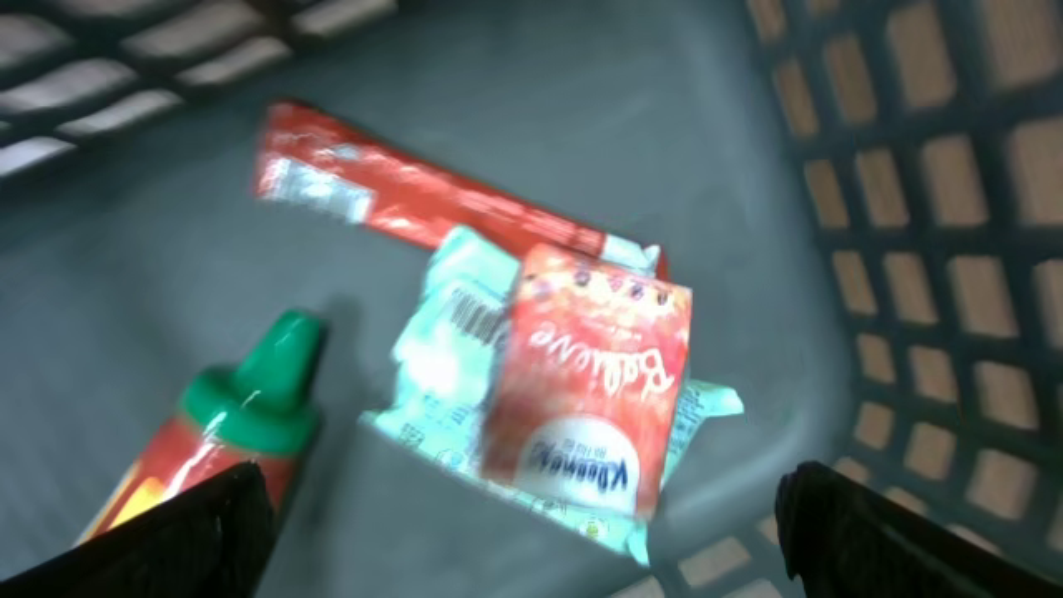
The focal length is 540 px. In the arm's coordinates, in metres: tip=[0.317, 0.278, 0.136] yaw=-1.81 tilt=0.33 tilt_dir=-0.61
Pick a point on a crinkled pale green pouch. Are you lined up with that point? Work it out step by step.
Crinkled pale green pouch: pixel (452, 338)
Spot straight below the gripper: (503, 387)
Gap right in the picture ≈ -0.015 m
Gap up in the picture ≈ 0.007 m
Picture right, in the arm's axes = (cos(yaw), sin(yaw)) = (cos(-1.81), sin(-1.81)) = (-0.237, -0.972)
Picture up, in the arm's axes = (-sin(yaw), cos(yaw)) = (0.972, -0.237)
Move = gap right · picture right + gap up · picture up = -0.015 · (-0.237, -0.972) + 0.007 · (0.972, -0.237) = (0.010, 0.013) m
Target = tip + move = (0.317, 0.278) + (0.010, 0.013) = (0.327, 0.291) m
Distance to move = √(0.010² + 0.013²) = 0.016 m
Lined up (within 0.02 m)? 0.016 < 0.02, so yes
